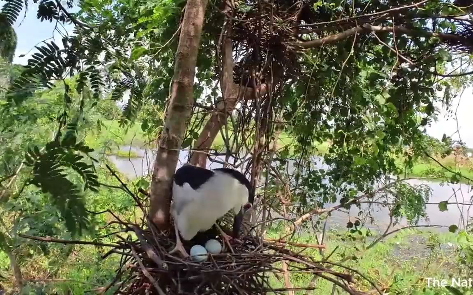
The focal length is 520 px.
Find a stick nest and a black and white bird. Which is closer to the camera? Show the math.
Stick nest: pixel (209, 272), depth ≈ 116.0 cm
Black and white bird: pixel (207, 201), depth ≈ 129.7 cm
Depths: 116.0 < 129.7
Answer: stick nest
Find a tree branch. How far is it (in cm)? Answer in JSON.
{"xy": [375, 29], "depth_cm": 157.5}
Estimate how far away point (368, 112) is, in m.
1.763
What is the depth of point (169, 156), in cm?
125.7
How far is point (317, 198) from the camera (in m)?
2.051
